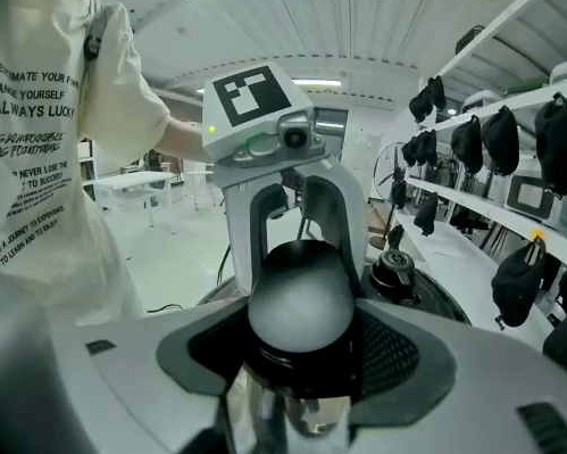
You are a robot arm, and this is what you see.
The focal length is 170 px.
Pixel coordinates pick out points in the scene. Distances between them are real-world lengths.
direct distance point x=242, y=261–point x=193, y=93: 5.80 m
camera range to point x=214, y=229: 2.43 m
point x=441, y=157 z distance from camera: 3.16 m
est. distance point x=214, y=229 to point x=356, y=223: 2.54 m
